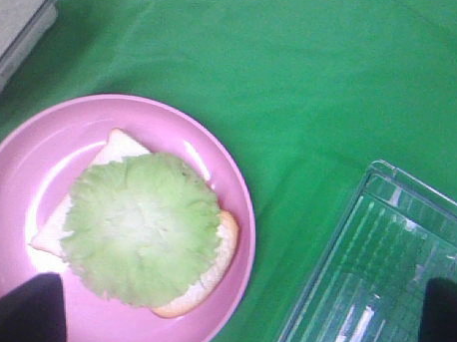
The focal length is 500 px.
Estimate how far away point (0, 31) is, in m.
0.330
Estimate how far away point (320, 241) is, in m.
0.412
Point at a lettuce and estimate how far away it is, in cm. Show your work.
Position in the image: (142, 219)
Endpoints: (68, 213), (218, 242)
Span in the image = √((218 − 68)² + (242 − 213)²) = 153 px
True span ≈ 10.9 cm
Depth = focal length × true span ÷ span in the image = 500 × 10.9 ÷ 153 = 35.6 cm
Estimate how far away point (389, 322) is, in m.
0.413
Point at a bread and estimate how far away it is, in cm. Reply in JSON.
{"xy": [120, 146], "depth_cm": 37.0}
